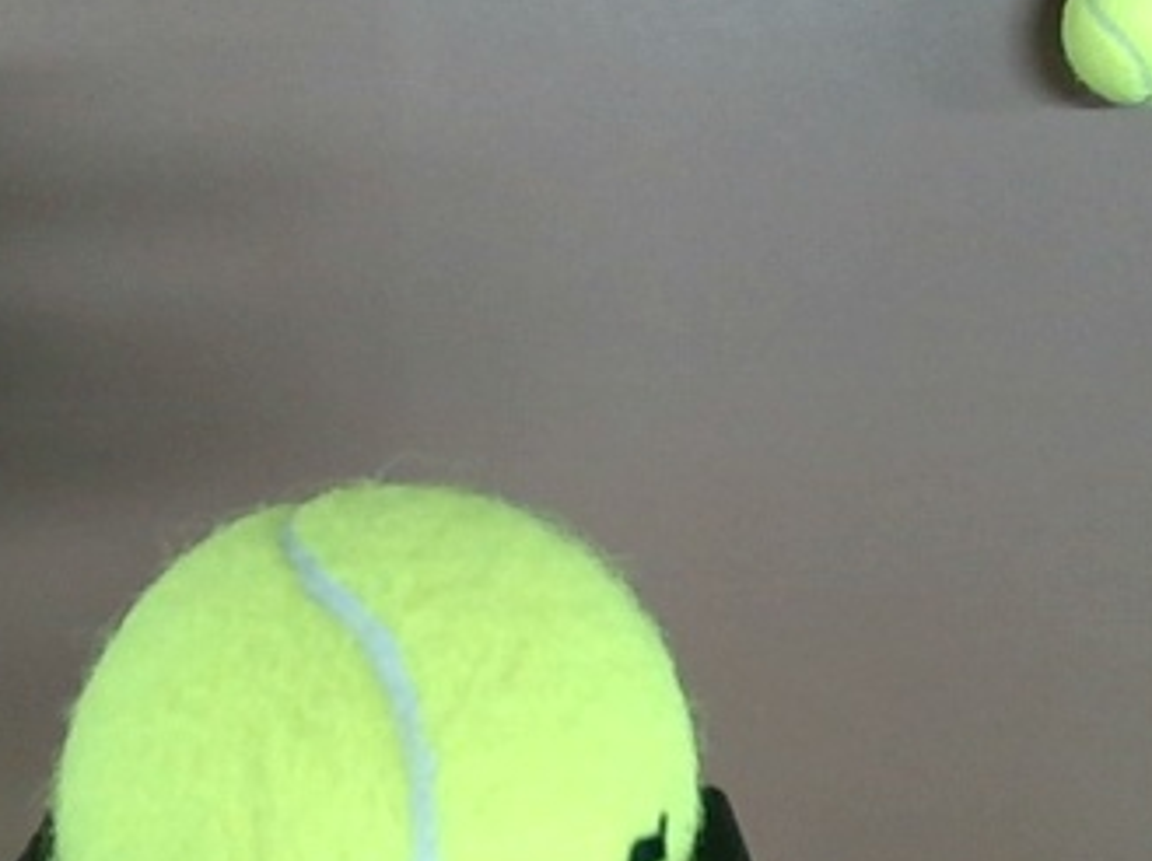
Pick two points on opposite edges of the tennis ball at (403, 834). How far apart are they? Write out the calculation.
Physical span ~ 6.3 cm
Edges: (54, 834), (695, 834)
Span in the image = 695 - 54 = 641 px
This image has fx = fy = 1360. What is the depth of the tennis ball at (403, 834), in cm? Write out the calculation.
Distance = focal length * physical span / span in the image = 1360 * 6.3 / 641 = 13.4 cm
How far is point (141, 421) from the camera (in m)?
0.595
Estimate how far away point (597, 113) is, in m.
0.568
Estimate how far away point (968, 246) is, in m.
0.586
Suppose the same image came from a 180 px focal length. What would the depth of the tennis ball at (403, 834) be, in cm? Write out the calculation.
Distance = focal length * physical span / span in the image = 180 * 6.3 / 641 = 1.8 cm
